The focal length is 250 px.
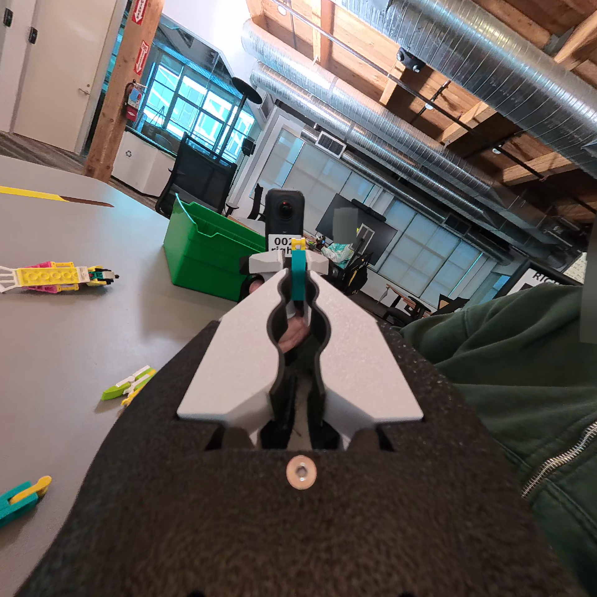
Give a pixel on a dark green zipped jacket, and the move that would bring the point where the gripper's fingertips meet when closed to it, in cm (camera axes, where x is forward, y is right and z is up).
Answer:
(516, 371), offset (12.1, 23.8, -9.5)

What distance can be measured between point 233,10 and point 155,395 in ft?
18.279

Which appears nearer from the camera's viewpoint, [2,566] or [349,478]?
[349,478]

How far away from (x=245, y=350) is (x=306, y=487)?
43 millimetres

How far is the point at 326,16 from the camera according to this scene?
10.680 ft

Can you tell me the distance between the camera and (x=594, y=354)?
0.240 m

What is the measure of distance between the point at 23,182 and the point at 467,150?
17.824 ft

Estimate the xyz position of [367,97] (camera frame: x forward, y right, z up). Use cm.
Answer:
(396.1, 108.4, 317.9)

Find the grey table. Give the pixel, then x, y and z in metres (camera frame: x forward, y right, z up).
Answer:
(64, 323), at (0.218, -0.203, -0.022)

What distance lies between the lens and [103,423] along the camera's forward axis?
0.542ft

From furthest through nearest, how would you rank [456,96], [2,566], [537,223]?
1. [537,223]
2. [456,96]
3. [2,566]

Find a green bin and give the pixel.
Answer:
(206, 258)

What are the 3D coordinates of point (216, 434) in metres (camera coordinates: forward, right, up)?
(0.060, -0.020, -0.033)

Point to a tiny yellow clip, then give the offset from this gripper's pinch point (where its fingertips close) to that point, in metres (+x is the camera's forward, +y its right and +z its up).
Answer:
(298, 243), offset (-0.009, 0.000, 0.016)

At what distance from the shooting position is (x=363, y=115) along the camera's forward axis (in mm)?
4056

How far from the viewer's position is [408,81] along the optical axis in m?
3.548

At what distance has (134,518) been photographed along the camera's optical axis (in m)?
0.044

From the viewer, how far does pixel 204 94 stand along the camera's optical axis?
495.5 centimetres

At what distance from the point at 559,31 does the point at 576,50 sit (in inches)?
20.64

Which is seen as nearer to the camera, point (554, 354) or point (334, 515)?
point (334, 515)

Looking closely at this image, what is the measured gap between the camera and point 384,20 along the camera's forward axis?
6.746ft
